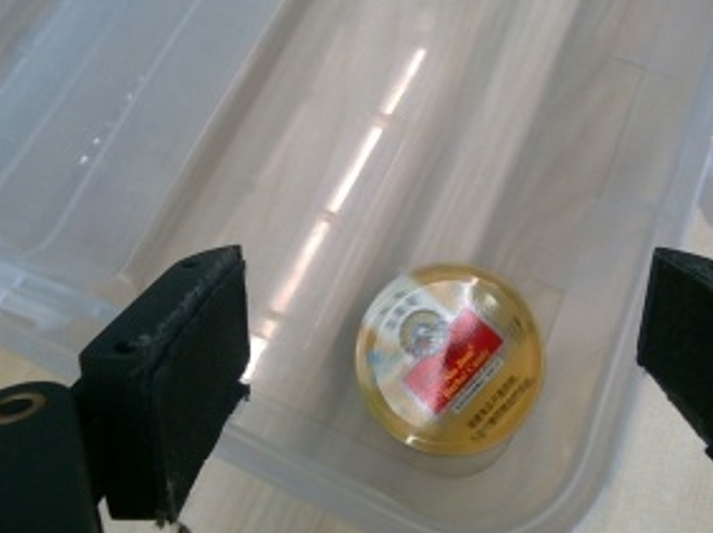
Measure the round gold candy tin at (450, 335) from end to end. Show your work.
Physical span ≈ 7.5 cm
Edges: (450, 266), (450, 453)
Span in the image = 453 − 266 = 187 px
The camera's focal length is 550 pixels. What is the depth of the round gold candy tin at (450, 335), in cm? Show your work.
Depth = focal length × physical span / span in the image = 550 × 7.5 / 187 = 22.1 cm
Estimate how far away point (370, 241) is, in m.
0.249
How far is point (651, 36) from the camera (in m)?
0.276
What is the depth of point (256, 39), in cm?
28.5
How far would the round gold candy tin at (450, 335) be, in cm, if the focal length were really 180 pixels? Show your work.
Depth = focal length × physical span / span in the image = 180 × 7.5 / 187 = 7.2 cm
